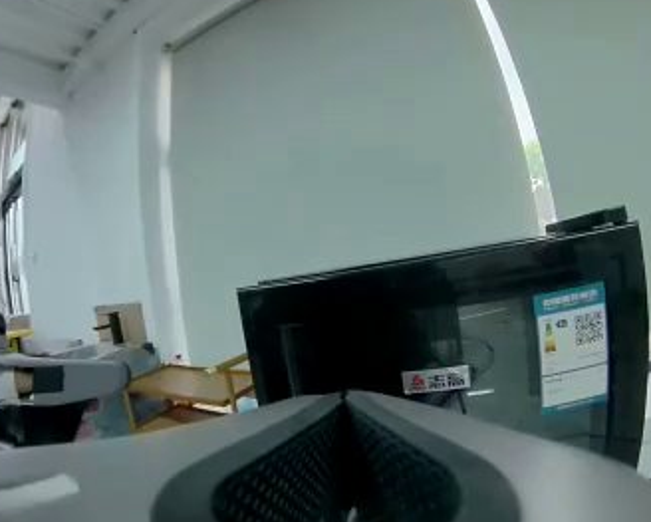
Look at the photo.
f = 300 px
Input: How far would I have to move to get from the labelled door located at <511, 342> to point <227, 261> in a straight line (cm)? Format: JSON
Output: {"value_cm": 127.0}
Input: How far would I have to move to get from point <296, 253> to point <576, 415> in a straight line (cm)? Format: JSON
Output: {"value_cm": 106.9}
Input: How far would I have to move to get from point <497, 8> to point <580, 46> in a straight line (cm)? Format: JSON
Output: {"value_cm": 33.7}
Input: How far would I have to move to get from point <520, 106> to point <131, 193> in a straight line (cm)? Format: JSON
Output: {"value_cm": 172.0}
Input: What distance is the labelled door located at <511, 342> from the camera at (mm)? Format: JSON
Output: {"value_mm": 213}
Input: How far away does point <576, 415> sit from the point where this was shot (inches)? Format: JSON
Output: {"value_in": 7.5}
